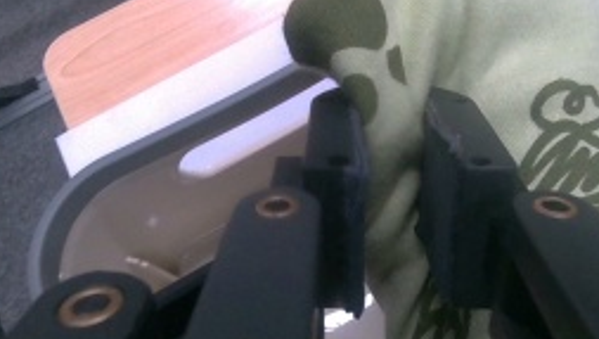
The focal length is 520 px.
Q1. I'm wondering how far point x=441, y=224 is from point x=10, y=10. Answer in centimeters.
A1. 154.0 cm

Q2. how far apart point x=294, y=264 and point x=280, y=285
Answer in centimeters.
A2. 0.5 cm

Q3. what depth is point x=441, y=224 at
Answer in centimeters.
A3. 9.0 cm

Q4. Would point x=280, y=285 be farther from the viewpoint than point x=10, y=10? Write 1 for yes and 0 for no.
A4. 0

